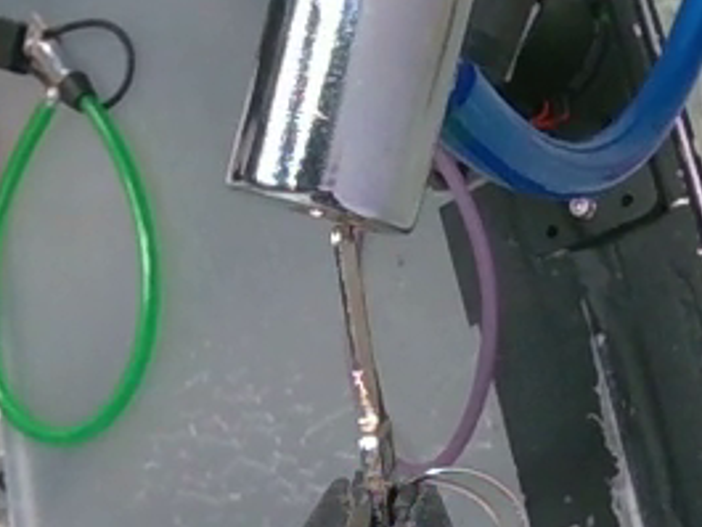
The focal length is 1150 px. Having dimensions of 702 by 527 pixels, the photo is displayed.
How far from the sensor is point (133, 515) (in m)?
0.70

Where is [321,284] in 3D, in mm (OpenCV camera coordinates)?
(-15, 13, 635)

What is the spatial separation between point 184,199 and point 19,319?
167 millimetres

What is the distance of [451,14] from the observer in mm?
146

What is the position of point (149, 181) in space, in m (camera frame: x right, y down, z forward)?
(-0.124, -0.050, 0.734)

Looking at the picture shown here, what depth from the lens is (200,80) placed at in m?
0.72

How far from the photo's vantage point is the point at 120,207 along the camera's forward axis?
746 millimetres

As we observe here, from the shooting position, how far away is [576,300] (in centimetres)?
53.6

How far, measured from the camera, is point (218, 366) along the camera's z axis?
675 mm

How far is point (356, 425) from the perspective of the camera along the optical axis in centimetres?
60.8

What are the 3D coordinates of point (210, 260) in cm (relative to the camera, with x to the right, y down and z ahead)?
(-8.2, 0.0, 69.1)

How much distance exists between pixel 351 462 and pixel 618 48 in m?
0.25

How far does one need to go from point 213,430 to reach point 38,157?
9.93 inches

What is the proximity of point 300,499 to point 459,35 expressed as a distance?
0.50 m

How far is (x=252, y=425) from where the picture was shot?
0.65 m

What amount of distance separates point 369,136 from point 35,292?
680 mm

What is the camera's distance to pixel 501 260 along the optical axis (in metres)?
0.56
